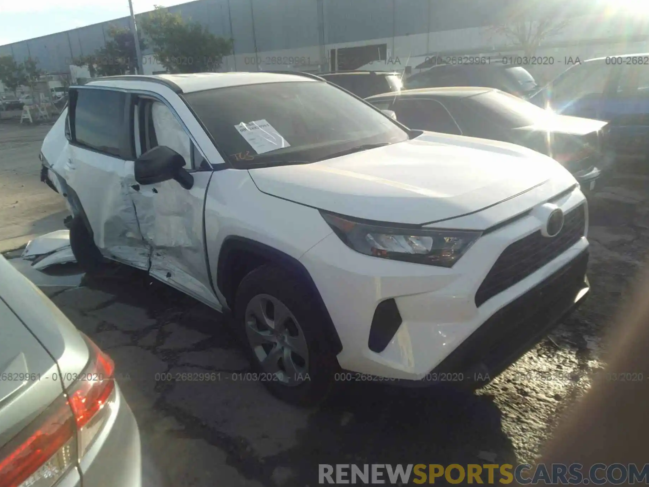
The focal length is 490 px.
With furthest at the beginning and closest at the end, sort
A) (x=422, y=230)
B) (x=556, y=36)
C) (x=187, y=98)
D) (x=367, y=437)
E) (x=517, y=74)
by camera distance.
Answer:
(x=556, y=36) > (x=517, y=74) > (x=187, y=98) > (x=367, y=437) > (x=422, y=230)

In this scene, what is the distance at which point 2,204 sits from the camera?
7890 millimetres

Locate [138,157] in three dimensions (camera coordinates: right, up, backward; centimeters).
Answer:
(-120, 55, -319)

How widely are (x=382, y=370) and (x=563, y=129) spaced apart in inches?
159

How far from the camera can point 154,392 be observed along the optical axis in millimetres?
2924

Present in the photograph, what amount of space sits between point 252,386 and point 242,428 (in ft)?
1.25

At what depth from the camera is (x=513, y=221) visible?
2230 millimetres

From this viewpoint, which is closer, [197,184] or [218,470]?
[218,470]

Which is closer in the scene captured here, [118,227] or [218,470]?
[218,470]

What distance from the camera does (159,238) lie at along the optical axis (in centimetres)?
339

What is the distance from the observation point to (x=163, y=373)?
3122 millimetres

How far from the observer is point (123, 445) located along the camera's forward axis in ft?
4.66

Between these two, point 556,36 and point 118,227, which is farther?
point 556,36

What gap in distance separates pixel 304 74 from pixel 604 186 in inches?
139

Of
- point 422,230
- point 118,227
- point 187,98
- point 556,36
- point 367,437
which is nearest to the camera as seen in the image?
point 422,230

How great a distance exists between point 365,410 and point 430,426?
36cm

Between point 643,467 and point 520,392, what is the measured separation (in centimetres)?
65

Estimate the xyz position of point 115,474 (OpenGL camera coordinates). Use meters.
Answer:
(-0.57, -0.63, -1.33)

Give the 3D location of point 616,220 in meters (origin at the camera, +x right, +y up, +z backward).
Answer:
(3.23, 0.26, -5.42)

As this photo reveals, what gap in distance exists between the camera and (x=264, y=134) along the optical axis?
3027 mm

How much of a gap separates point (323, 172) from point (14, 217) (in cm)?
627

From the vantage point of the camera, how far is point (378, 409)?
8.74ft

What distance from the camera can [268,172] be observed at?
262 centimetres
